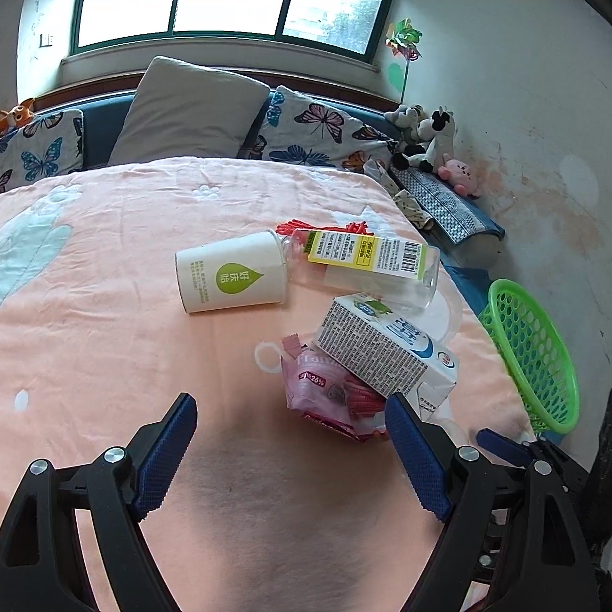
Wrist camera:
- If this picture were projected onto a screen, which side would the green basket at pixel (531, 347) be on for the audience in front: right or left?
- Right.
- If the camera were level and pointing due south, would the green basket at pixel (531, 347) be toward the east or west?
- West.
